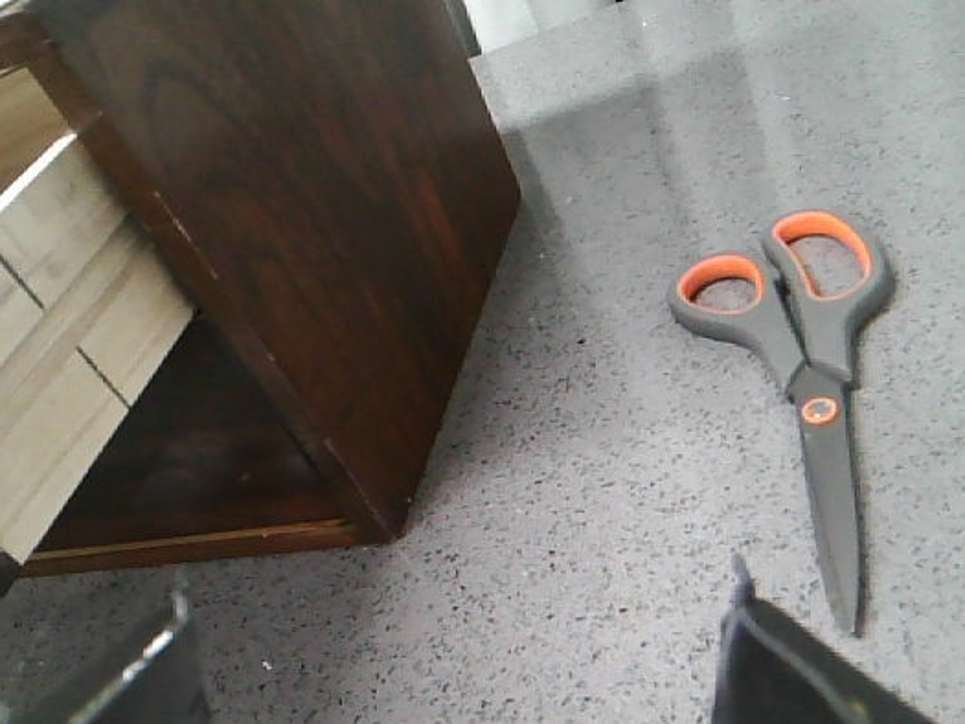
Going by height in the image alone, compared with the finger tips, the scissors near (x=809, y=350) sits higher.
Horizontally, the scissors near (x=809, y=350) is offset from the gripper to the right.
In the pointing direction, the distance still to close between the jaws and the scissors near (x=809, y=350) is 20.6 cm.
